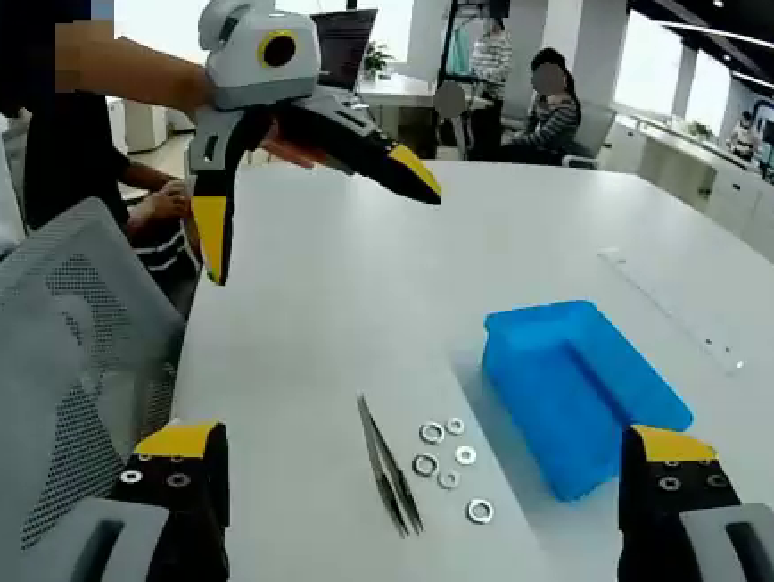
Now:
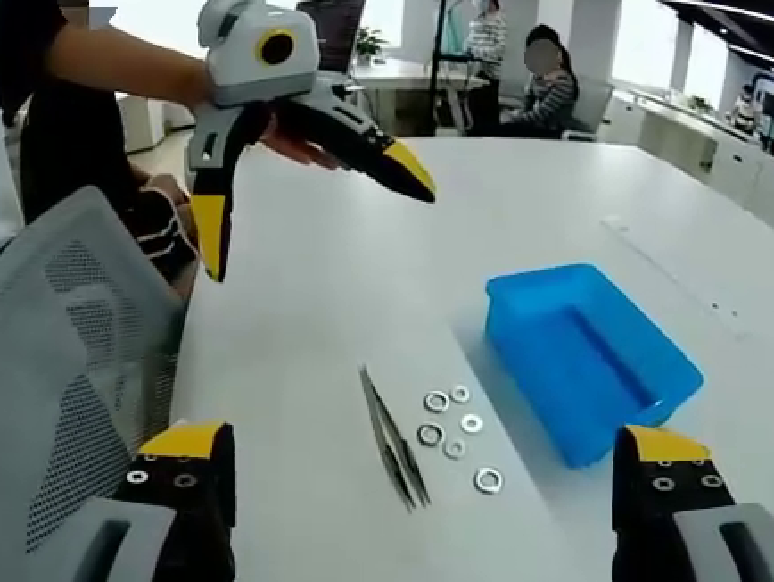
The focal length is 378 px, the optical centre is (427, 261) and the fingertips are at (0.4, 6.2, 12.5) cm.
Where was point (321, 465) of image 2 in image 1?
[318, 490]
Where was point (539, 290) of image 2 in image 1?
[536, 325]
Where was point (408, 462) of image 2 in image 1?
[403, 490]
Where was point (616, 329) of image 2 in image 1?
[610, 366]
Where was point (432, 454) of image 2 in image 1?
[426, 484]
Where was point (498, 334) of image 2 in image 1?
[495, 369]
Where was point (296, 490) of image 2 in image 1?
[293, 513]
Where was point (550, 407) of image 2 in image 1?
[543, 442]
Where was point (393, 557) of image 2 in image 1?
[386, 581]
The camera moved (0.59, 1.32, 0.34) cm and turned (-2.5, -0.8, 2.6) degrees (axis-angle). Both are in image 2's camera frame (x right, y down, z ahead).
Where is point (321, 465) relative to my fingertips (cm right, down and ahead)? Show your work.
Match in image 1: (318, 490)
Lens distortion: too large to triangulate
Depth ≈ 21.3 cm
Right of the camera ≈ -6.9 cm
Down from the camera ≈ 13.2 cm
Offset = (right, down, depth) − fingertips = (-6.9, 13.2, 21.3) − (0.4, 6.2, 12.5) = (-7.3, 7.0, 8.8) cm
Between the fingers? no
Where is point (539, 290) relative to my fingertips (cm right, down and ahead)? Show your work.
Match in image 1: (536, 325)
Lens distortion: too large to triangulate
Depth ≈ 33.5 cm
Right of the camera ≈ 10.2 cm
Down from the camera ≈ 2.6 cm
Offset = (right, down, depth) − fingertips = (10.2, 2.6, 33.5) − (0.4, 6.2, 12.5) = (9.8, -3.6, 21.0) cm
Between the fingers? no
